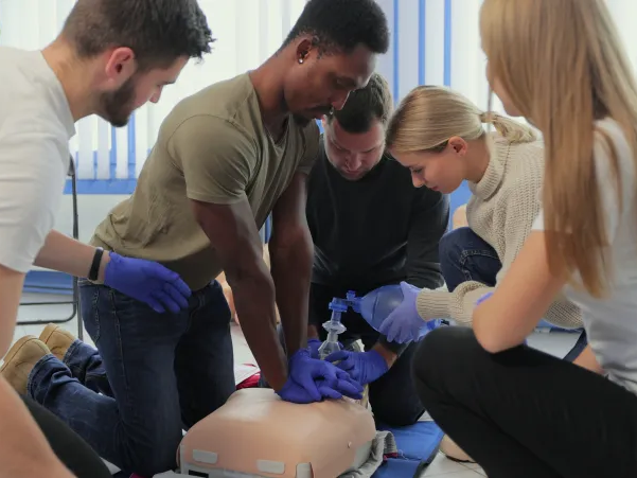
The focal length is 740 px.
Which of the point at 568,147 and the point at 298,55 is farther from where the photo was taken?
the point at 298,55

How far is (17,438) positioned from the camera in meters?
0.74

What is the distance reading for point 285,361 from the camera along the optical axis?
1.47m

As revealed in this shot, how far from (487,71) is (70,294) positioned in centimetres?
323

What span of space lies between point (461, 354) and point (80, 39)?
0.63 meters

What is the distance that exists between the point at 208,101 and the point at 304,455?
661mm

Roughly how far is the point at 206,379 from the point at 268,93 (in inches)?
26.8

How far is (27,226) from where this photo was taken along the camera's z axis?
0.73m

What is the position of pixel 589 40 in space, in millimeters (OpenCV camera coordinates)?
(337, -246, 919)

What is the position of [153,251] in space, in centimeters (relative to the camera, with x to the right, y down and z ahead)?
(-33, 3, 149)

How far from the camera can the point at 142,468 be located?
1499 mm

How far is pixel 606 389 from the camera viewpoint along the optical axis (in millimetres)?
925

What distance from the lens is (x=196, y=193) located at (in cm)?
130

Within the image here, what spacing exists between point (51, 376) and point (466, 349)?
1.06 meters

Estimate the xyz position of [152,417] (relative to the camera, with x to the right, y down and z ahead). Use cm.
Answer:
(-33, 36, 149)

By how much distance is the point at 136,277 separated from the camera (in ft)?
4.65

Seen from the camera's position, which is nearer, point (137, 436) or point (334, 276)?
point (137, 436)

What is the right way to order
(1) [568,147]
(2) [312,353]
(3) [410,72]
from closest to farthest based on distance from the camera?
(1) [568,147], (2) [312,353], (3) [410,72]

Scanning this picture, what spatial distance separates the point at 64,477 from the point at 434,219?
4.05 feet

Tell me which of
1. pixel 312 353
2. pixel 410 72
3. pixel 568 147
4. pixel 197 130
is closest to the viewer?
pixel 568 147

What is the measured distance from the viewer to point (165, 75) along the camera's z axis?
3.10ft

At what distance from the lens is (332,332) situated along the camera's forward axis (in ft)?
5.66
